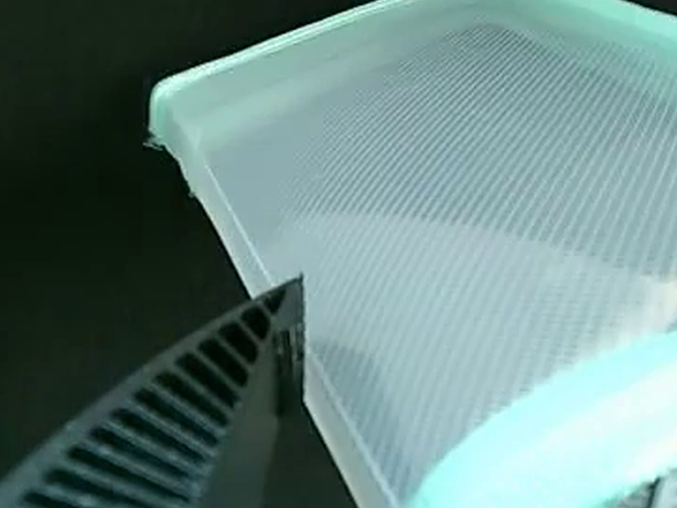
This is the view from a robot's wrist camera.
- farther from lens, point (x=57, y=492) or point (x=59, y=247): point (x=59, y=247)
